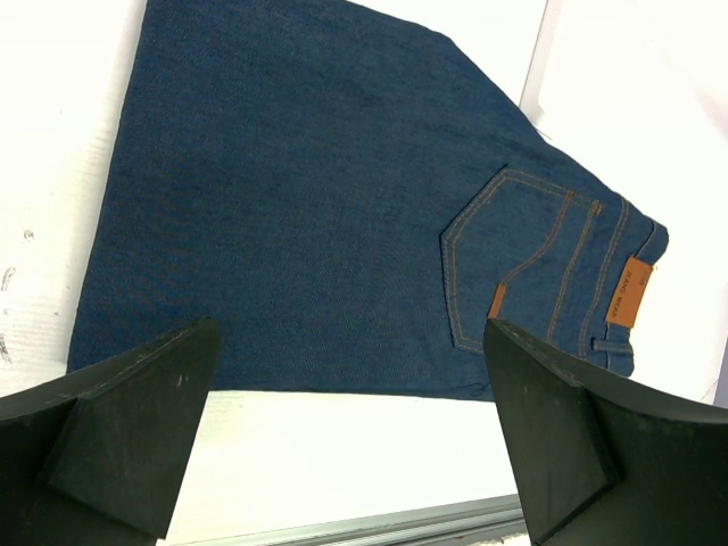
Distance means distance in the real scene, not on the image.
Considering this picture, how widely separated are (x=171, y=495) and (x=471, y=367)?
0.928 ft

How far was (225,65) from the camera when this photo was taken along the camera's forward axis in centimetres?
23.6

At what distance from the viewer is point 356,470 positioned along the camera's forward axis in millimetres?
326

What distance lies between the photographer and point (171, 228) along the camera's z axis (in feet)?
0.766

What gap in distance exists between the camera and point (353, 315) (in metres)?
0.301

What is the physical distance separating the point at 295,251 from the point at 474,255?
0.498ft

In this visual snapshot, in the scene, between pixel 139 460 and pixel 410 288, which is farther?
pixel 410 288

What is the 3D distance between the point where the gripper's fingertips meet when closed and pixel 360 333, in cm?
15.7

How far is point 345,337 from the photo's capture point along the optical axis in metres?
0.299

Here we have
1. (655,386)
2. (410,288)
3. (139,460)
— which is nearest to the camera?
(139,460)

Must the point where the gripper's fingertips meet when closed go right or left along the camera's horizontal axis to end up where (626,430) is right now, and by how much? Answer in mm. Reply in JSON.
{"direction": "right", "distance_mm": 46}

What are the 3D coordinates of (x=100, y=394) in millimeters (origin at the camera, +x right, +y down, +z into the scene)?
(-52, 22, 86)

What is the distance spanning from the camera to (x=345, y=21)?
0.875ft

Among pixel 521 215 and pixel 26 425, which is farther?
pixel 521 215

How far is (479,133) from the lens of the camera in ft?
1.090

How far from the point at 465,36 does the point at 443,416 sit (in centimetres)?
29.7

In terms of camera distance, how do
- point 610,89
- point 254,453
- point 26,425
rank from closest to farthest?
1. point 26,425
2. point 254,453
3. point 610,89

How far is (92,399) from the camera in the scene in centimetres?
8.3

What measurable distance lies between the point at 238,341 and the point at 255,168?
10.0cm

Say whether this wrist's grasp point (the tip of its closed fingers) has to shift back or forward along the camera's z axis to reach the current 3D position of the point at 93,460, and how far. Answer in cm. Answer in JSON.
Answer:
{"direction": "back", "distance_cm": 6.6}

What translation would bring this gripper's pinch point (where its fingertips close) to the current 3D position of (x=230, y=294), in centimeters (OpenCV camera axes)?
(-7.2, -0.8, 10.5)

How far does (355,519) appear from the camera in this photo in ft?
1.090

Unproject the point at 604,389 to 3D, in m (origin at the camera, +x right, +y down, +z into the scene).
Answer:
(0.045, 0.021, 0.084)

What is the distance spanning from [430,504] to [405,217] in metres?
0.241

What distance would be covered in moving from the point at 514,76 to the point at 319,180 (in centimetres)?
20.0

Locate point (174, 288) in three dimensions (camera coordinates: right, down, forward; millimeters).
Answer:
(-103, 5, 238)

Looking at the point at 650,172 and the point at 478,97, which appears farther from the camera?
the point at 650,172
